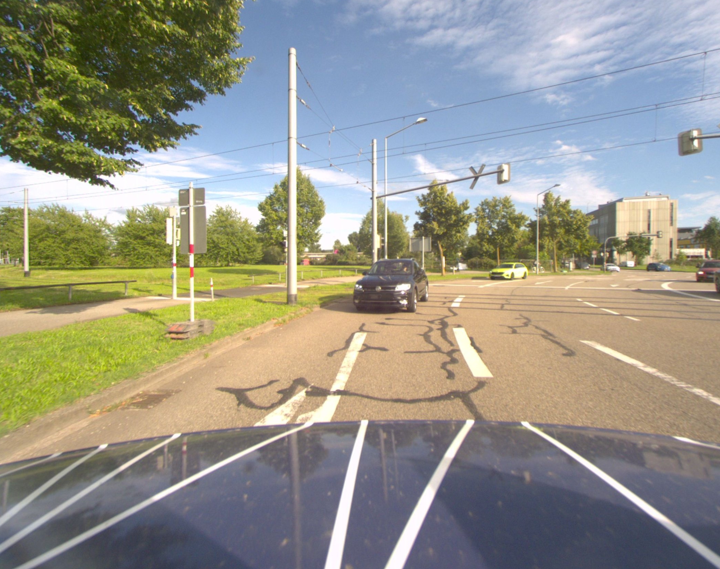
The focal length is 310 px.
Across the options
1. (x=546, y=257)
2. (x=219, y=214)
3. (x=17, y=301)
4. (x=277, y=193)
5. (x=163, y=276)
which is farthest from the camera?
(x=546, y=257)

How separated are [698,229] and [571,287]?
2809 inches

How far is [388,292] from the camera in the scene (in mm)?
9551

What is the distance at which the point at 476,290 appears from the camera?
17284 millimetres

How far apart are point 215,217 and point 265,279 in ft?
92.9

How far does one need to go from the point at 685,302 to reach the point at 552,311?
6.09 metres

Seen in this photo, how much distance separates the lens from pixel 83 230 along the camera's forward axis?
1649 inches

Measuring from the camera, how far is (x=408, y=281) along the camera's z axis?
9.79m

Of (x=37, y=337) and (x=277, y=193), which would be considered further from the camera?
(x=277, y=193)

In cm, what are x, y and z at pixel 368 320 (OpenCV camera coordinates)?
(25, 101, 898)

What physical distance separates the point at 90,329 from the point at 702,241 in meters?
95.2

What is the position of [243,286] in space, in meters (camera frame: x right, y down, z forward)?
(-7.83, 0.07, 21.27)

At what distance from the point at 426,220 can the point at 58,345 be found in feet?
90.6

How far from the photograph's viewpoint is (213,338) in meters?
6.46

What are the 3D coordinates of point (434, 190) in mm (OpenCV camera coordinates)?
(6971, -8650, 28197)

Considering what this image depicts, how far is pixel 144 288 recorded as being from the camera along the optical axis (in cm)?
1930

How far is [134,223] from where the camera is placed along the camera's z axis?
4179 cm

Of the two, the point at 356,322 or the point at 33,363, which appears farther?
the point at 356,322

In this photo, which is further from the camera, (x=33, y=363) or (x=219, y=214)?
(x=219, y=214)

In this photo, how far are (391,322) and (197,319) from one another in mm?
5267

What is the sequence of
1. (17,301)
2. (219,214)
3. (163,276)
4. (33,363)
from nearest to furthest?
(33,363), (17,301), (163,276), (219,214)

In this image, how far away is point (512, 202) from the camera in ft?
113

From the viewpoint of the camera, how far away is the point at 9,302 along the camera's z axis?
11.9 metres
